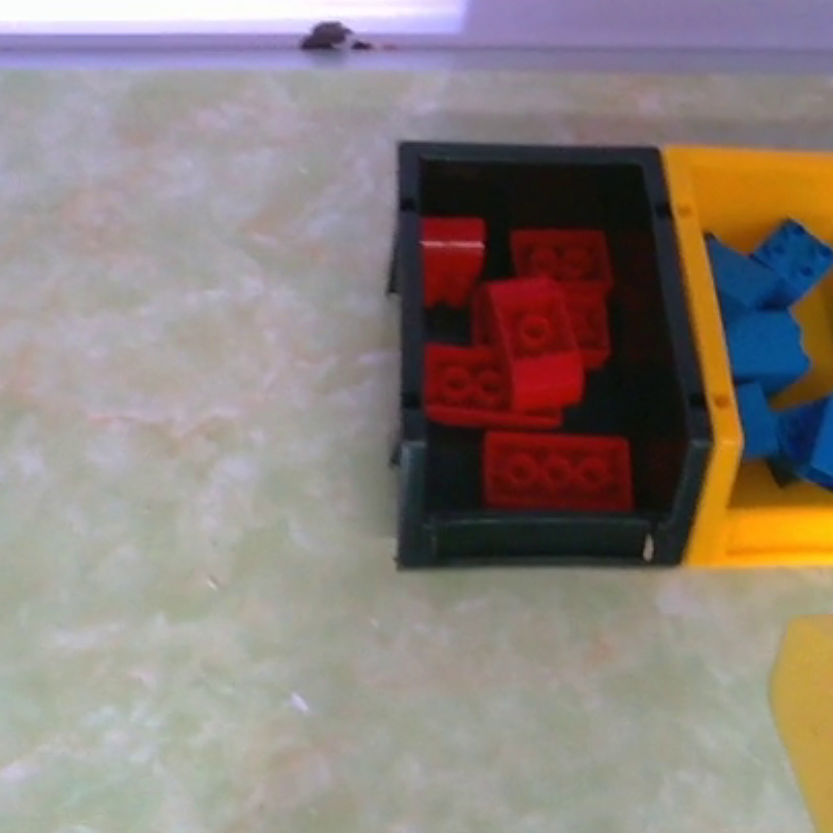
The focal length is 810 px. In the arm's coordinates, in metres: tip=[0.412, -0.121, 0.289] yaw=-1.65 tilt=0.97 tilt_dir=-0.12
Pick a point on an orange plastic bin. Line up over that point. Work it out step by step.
Orange plastic bin: at (821, 532)
Going straight down, the gripper lands at: (334, 705)
Offset right in the image ≈ 0.200 m
Offset up in the image ≈ 0.067 m
Image right, in the arm's axes = (cos(yaw), sin(yaw)) = (cos(-1.65), sin(-1.65)) = (-0.079, -0.997)
Image up, in the arm's axes = (-sin(yaw), cos(yaw)) = (0.997, -0.079)
Move = offset right × image right + offset up × image up = 0.200 × (-0.079, -0.997) + 0.067 × (0.997, -0.079) = (0.051, -0.205) m
New position = tip + move = (0.412, -0.121) + (0.051, -0.205) = (0.463, -0.326) m
Distance to move = √(0.051² + (-0.205)²) = 0.211 m
Lined up before the move (within 0.02 m)? 0.211 ≥ 0.02, so no
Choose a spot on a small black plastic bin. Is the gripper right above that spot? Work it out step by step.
Small black plastic bin: at (545, 537)
Going straight down, the gripper lands at: (334, 705)
Offset right in the image ≈ 0.083 m
Offset up in the image ≈ 0.063 m
Image right, in the arm's axes = (cos(yaw), sin(yaw)) = (cos(-1.65), sin(-1.65)) = (-0.079, -0.997)
Image up, in the arm's axes = (-sin(yaw), cos(yaw)) = (0.997, -0.079)
Move = offset right × image right + offset up × image up = 0.083 × (-0.079, -0.997) + 0.063 × (0.997, -0.079) = (0.056, -0.088) m
New position = tip + move = (0.412, -0.121) + (0.056, -0.088) = (0.468, -0.209) m
Distance to move = √(0.056² + (-0.088)²) = 0.104 m
Lined up (within 0.02 m)? 0.104 ≥ 0.02, so no
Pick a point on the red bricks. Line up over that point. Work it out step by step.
Red bricks: at (524, 351)
Going straight down, the gripper lands at: (334, 705)
Offset right in the image ≈ 0.080 m
Offset up in the image ≈ 0.145 m
Image right, in the arm's axes = (cos(yaw), sin(yaw)) = (cos(-1.65), sin(-1.65)) = (-0.079, -0.997)
Image up, in the arm's axes = (-sin(yaw), cos(yaw)) = (0.997, -0.079)
Move = offset right × image right + offset up × image up = 0.080 × (-0.079, -0.997) + 0.145 × (0.997, -0.079) = (0.138, -0.091) m
New position = tip + move = (0.412, -0.121) + (0.138, -0.091) = (0.550, -0.212) m
Distance to move = √(0.138² + (-0.091)²) = 0.165 m
Lined up before the move (within 0.02 m)? 0.165 ≥ 0.02, so no
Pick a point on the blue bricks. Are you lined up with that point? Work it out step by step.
Blue bricks: at (782, 361)
Going straight down, the gripper lands at: (334, 705)
Offset right in the image ≈ 0.202 m
Offset up in the image ≈ 0.146 m
Image right, in the arm's axes = (cos(yaw), sin(yaw)) = (cos(-1.65), sin(-1.65)) = (-0.079, -0.997)
Image up, in the arm's axes = (-sin(yaw), cos(yaw)) = (0.997, -0.079)
Move = offset right × image right + offset up × image up = 0.202 × (-0.079, -0.997) + 0.146 × (0.997, -0.079) = (0.130, -0.213) m
New position = tip + move = (0.412, -0.121) + (0.130, -0.213) = (0.542, -0.334) m
Distance to move = √(0.130² + (-0.213)²) = 0.250 m
Lined up (within 0.02 m)? 0.250 ≥ 0.02, so no
